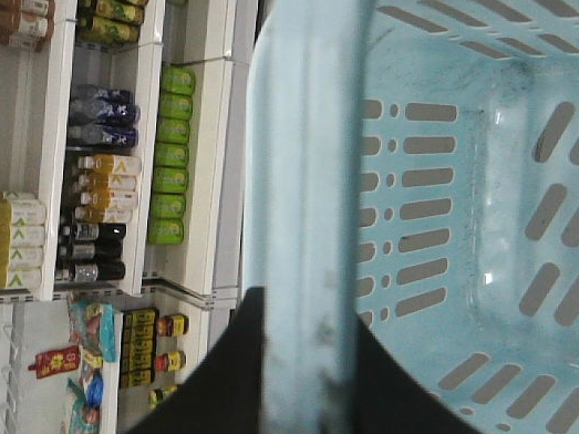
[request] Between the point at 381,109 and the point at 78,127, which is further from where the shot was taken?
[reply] point at 78,127
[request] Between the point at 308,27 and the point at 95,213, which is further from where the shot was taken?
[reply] point at 95,213
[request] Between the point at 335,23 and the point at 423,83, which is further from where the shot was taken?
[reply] point at 423,83
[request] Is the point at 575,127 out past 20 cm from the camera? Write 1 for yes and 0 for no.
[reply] 1
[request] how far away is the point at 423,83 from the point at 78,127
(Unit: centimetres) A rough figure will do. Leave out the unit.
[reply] 176
